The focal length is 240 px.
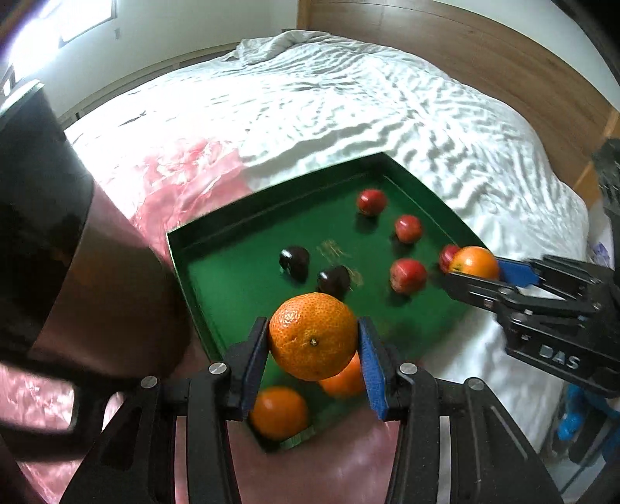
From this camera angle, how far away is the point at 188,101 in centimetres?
46.8

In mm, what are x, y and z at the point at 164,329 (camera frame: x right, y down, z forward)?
(-117, 54, 159)

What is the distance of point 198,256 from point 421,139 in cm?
41.6

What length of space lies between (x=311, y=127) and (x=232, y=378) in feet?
1.353

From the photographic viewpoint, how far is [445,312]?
20.9 cm

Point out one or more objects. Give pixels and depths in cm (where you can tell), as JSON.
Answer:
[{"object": "wooden headboard", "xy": [465, 50]}, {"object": "pink sheet", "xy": [186, 170], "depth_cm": 28.1}, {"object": "green tray", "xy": [232, 228], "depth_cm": 25.2}]

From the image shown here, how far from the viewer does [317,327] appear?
3.94 inches

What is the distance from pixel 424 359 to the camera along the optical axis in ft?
0.591

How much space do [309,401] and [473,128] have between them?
65.2 centimetres

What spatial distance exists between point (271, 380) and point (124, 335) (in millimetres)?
117

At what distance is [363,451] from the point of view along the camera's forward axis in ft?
0.432

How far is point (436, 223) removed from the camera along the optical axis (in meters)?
0.277

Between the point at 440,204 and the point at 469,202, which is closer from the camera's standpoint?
the point at 440,204

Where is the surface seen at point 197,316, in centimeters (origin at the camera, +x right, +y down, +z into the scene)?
(-9.6, 4.6, 18.2)

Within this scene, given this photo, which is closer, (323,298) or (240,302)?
(323,298)

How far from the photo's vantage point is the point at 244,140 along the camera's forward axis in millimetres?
344

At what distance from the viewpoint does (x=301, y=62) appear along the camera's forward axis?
667 mm

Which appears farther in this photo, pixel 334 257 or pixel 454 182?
pixel 454 182
